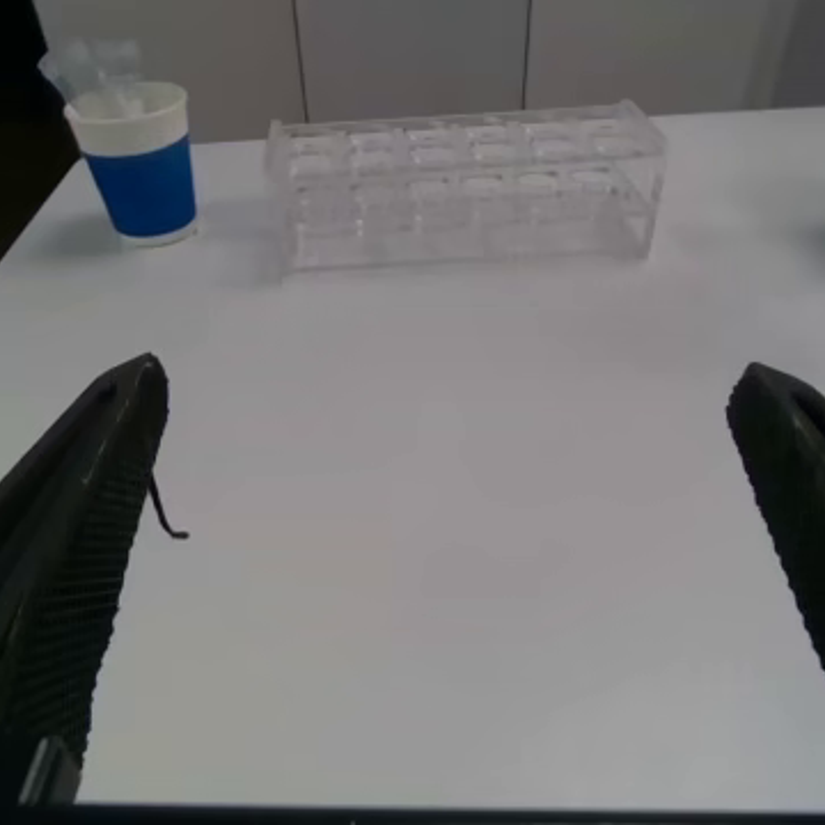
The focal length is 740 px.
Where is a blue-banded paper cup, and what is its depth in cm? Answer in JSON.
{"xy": [134, 145], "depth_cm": 46.5}
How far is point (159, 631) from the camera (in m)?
0.284
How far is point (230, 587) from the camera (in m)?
0.297
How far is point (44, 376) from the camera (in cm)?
40.8
